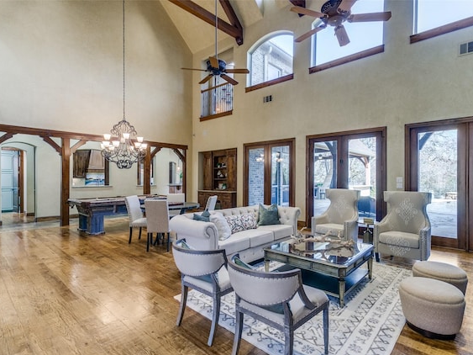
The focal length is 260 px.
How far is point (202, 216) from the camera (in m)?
3.63
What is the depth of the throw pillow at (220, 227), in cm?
377.9
